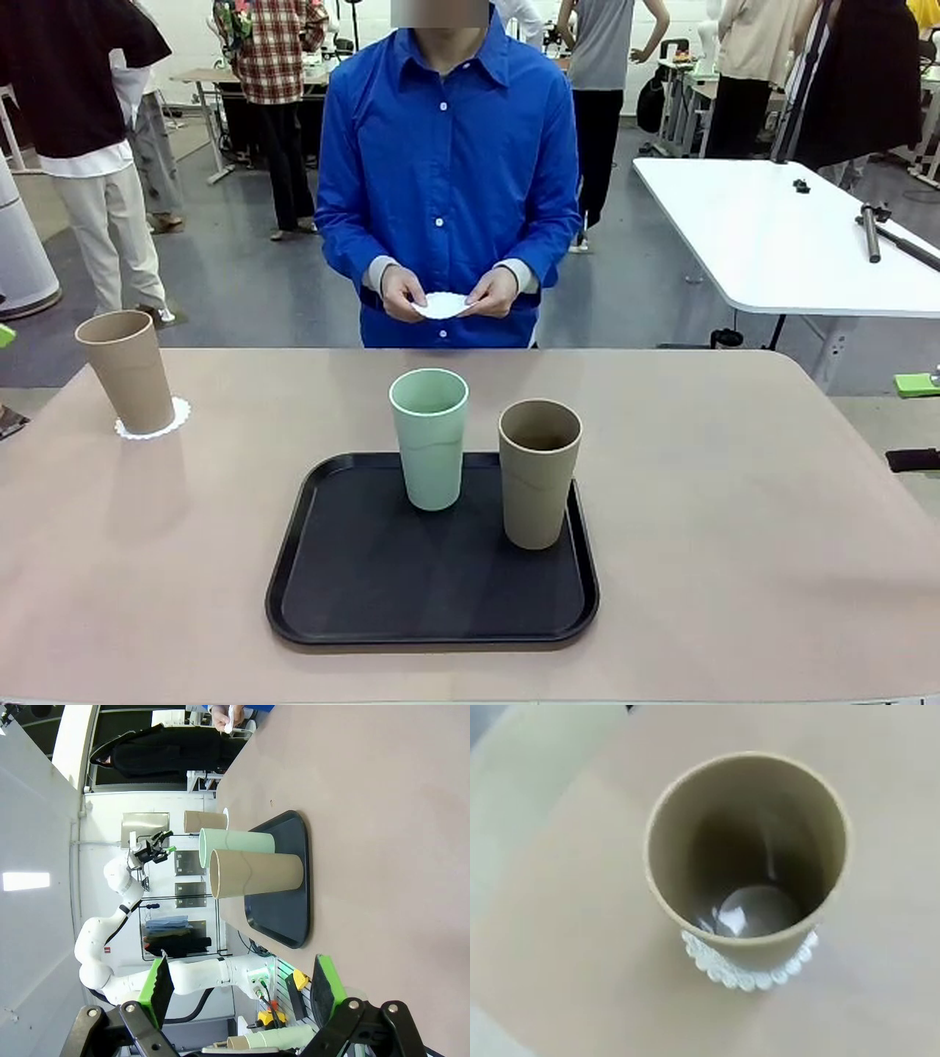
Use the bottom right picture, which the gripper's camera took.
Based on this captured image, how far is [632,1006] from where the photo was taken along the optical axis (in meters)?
0.346

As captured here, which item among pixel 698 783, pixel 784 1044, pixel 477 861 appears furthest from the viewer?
pixel 477 861

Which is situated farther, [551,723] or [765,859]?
[551,723]

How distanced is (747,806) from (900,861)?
15.8 centimetres

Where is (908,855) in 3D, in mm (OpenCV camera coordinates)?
(151, -21, 356)

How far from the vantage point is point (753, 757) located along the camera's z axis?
216 millimetres

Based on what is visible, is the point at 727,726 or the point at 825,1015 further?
the point at 727,726

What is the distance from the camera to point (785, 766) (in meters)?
0.216

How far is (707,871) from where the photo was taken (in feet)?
1.000

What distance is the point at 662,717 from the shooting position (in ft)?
1.380

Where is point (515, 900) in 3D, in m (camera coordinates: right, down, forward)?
(-0.151, 0.013, 0.384)

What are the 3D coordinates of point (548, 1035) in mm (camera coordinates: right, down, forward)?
(-116, 111, 347)

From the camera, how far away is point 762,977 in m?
0.338

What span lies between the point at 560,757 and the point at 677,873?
1.342 meters

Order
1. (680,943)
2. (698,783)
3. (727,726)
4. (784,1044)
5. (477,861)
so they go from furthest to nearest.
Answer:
(477,861) → (727,726) → (680,943) → (784,1044) → (698,783)

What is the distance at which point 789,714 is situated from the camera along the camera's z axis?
406 millimetres

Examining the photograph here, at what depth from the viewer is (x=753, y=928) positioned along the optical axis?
0.351 meters

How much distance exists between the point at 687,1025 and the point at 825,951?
10.9cm

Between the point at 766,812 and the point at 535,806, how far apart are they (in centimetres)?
128.3

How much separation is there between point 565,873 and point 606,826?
4.9 centimetres

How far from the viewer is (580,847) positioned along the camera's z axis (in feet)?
1.278

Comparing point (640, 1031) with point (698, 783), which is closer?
point (698, 783)
